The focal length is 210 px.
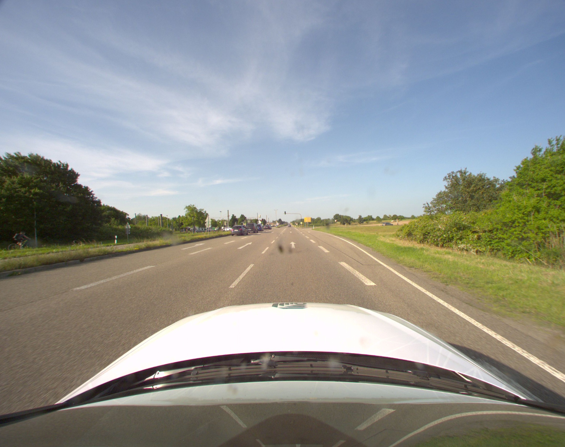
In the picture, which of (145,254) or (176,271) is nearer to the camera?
(176,271)

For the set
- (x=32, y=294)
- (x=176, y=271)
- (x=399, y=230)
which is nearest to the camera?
(x=32, y=294)

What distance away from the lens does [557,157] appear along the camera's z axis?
7.37 metres

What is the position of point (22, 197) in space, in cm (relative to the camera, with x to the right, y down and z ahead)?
(-2657, -245, 2128)

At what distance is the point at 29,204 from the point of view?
884 inches

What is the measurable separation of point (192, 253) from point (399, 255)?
10.2 meters

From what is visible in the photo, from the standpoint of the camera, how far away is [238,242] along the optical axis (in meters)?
18.0

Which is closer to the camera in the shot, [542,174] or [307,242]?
[542,174]

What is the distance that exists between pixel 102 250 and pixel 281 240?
1269cm

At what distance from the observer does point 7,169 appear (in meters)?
22.5

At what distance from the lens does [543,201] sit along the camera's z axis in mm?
7642

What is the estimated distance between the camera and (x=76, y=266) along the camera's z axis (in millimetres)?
8217

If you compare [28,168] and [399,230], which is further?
[28,168]

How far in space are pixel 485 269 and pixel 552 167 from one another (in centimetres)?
522

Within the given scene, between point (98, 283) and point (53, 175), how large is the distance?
29.6 m

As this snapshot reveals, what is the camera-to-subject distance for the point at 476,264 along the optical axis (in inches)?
264

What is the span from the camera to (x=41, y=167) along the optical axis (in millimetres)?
24189

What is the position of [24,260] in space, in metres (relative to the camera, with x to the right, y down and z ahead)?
(-9.12, 1.33, 7.37)

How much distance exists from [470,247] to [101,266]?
16233 millimetres

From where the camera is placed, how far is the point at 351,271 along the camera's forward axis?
255 inches

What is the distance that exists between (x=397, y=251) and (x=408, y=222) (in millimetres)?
8021

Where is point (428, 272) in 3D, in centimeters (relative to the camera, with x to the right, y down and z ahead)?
(422, 149, 630)

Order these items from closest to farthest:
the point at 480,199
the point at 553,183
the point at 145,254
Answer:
the point at 553,183 < the point at 145,254 < the point at 480,199
